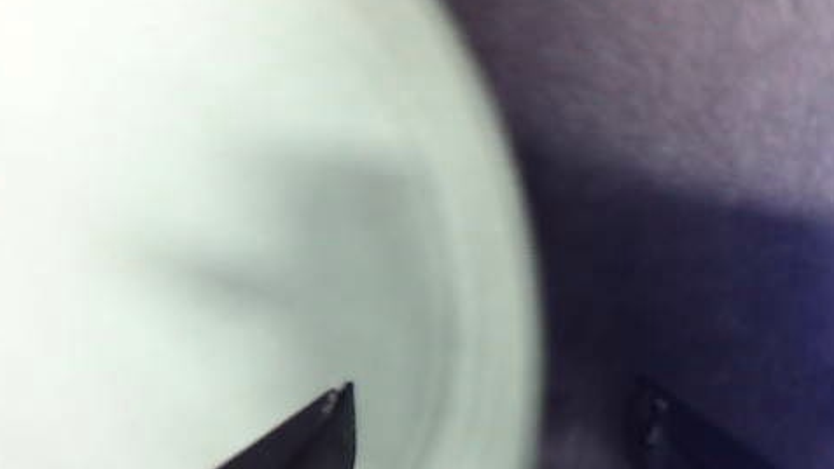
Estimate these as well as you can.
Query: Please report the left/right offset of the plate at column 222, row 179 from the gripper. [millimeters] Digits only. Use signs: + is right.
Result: -56
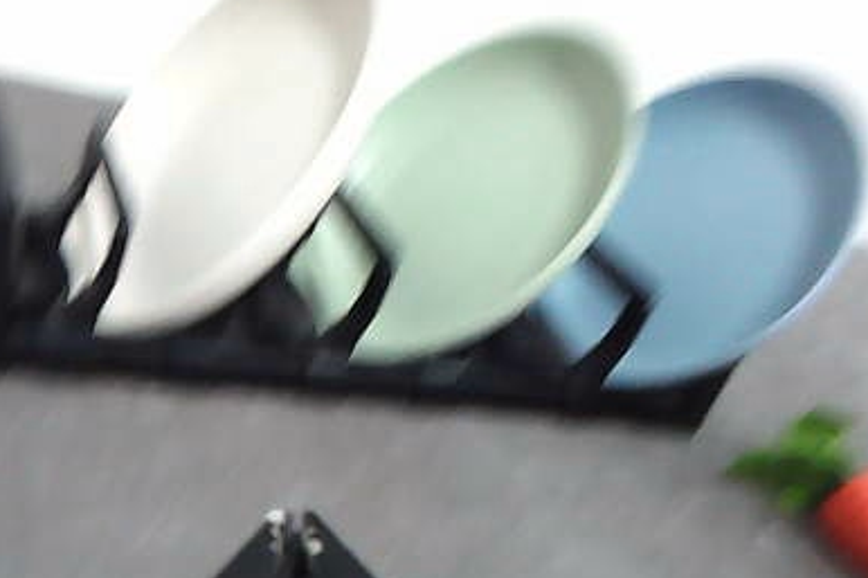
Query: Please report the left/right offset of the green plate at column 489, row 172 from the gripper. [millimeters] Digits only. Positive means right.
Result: 103
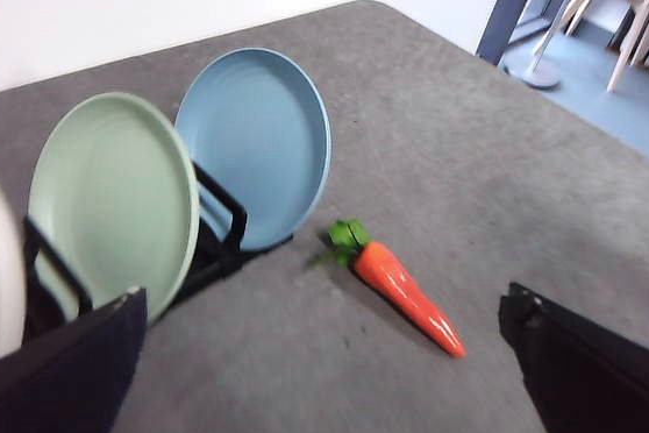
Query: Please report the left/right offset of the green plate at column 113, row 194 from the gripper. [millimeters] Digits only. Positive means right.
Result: -192
